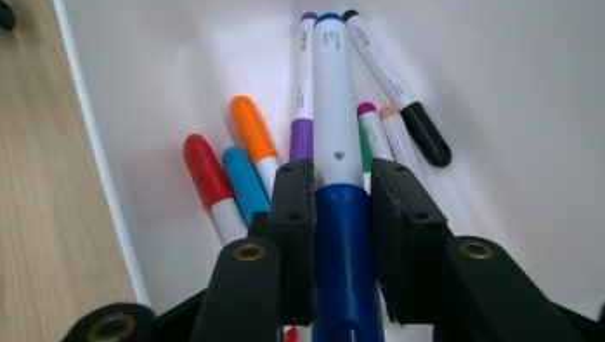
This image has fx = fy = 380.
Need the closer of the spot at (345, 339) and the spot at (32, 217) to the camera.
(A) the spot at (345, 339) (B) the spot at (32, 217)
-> A
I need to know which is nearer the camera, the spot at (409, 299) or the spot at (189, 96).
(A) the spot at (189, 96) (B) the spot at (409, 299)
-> B
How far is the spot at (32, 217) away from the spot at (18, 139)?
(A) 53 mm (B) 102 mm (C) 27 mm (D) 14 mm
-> A
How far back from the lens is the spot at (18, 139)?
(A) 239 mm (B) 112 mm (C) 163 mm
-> A
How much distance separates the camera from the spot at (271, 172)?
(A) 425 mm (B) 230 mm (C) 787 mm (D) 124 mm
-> B
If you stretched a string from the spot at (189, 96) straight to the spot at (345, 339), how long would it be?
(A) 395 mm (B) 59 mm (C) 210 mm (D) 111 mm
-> C
